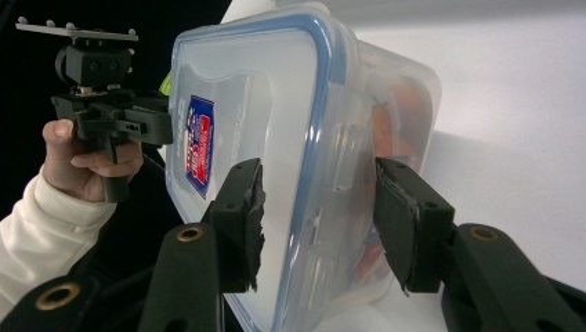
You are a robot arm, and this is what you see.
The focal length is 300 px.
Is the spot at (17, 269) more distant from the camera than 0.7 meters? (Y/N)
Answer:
N.
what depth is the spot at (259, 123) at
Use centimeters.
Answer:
Approx. 12.9 centimeters.
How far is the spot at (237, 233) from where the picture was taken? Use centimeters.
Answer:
Approx. 6.9 centimeters.
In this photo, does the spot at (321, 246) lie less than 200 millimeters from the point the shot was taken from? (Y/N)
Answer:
Y.
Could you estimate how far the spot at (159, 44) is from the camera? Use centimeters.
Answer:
Approx. 102.7 centimeters.
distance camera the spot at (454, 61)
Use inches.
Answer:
Approx. 6.5 inches.
